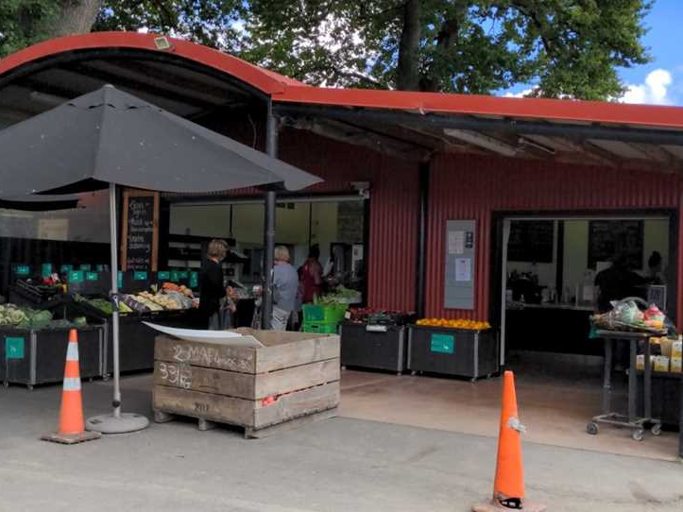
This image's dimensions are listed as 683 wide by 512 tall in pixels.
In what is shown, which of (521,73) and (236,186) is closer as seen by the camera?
(236,186)

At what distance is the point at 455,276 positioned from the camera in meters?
11.2

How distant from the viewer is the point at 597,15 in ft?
61.3

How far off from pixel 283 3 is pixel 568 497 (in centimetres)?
1748

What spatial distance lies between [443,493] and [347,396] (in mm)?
3687

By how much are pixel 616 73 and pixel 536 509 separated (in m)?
18.8

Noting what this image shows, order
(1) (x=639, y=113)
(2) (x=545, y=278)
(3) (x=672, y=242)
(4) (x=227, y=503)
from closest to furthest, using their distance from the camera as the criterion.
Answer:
(4) (x=227, y=503), (1) (x=639, y=113), (3) (x=672, y=242), (2) (x=545, y=278)

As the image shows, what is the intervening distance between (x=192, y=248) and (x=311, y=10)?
9435 mm

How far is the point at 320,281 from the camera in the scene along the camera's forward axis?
41.8 feet

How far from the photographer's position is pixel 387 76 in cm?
2261

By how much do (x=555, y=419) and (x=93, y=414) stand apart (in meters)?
4.80

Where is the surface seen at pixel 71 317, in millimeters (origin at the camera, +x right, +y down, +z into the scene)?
(-3664, 839, 10067)

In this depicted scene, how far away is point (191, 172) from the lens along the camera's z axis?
21.0ft

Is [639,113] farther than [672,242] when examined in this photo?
No

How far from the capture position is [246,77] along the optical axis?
8.34m

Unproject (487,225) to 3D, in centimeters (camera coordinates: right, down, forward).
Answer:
(215, -45, 1100)

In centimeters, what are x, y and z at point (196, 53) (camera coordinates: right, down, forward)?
(-168, -233, 858)

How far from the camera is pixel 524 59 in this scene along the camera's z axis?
19.9 metres

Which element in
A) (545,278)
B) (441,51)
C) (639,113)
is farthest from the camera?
(441,51)

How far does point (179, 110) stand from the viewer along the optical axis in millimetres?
12725

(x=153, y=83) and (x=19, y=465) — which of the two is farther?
(x=153, y=83)

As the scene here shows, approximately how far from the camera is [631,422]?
715cm

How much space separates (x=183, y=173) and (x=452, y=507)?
3.44 meters
